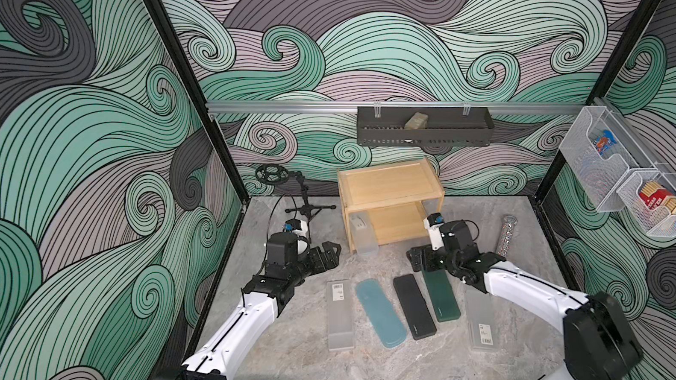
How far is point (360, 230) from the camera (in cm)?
109.2
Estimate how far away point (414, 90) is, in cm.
95.4
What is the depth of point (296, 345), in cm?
86.6
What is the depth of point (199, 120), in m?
0.98
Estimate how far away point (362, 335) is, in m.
0.88
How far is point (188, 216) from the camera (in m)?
0.92
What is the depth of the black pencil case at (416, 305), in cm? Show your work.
True size: about 19.4 cm
Edge pixels: (405, 274), (426, 336)
Apparent size = sqrt((426 - 405)^2 + (336 - 274)^2) = 65 px
Focal length: about 310 px
Depth = focal length * true size / apparent size = 310 * 19.4 / 65 = 92.5 cm
